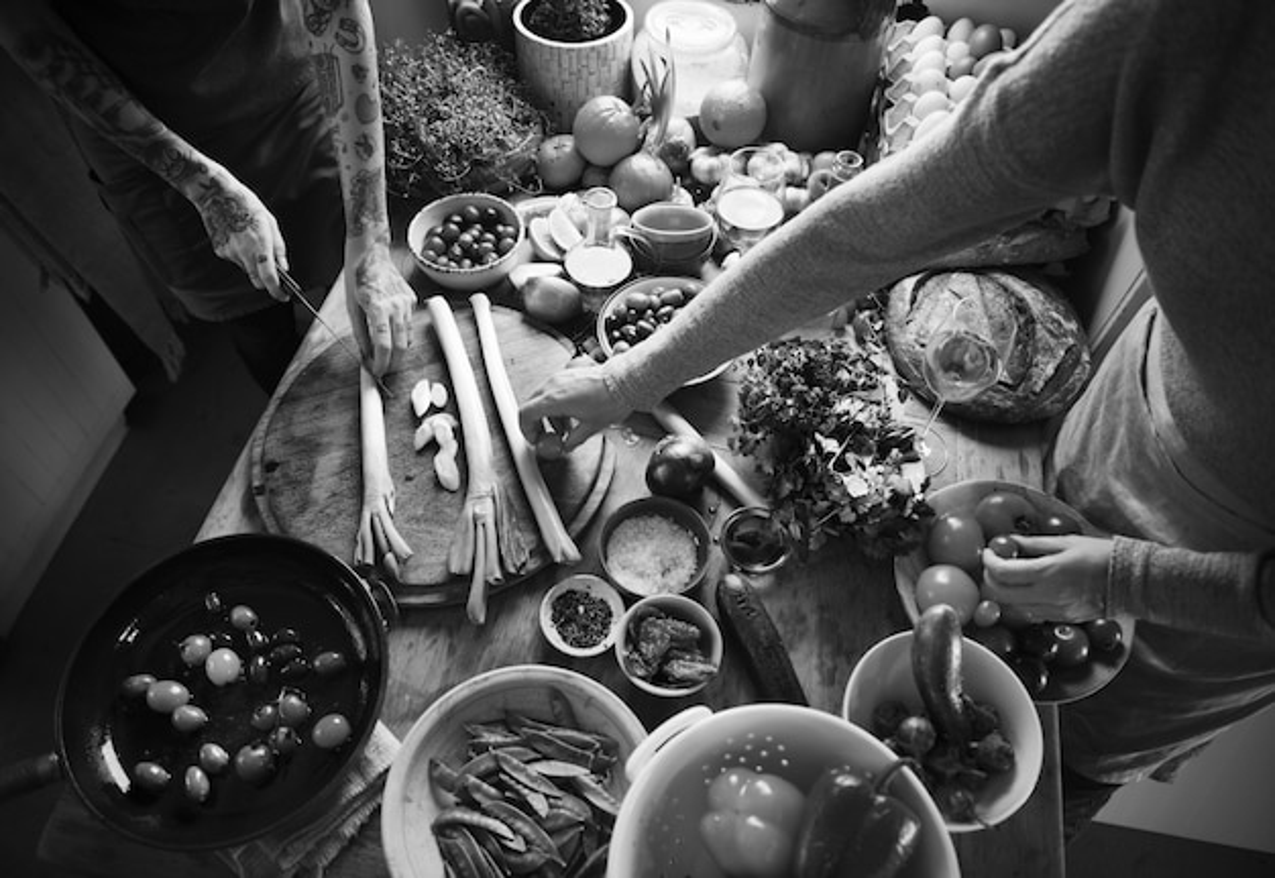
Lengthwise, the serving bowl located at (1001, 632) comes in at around 241 millimetres.
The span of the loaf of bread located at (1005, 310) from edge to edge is 259 millimetres.
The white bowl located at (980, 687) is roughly 185 millimetres across.
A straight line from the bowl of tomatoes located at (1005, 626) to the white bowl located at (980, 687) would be 113 millimetres long.
